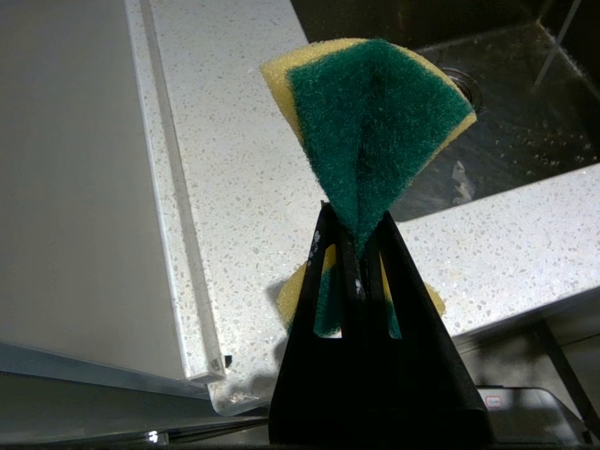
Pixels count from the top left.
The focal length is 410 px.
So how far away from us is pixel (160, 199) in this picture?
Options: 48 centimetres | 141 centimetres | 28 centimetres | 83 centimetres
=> 28 centimetres
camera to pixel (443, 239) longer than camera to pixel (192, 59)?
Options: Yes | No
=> No
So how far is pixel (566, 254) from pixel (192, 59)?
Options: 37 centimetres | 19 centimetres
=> 37 centimetres
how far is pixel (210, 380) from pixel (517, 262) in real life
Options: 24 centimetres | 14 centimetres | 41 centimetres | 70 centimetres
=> 24 centimetres
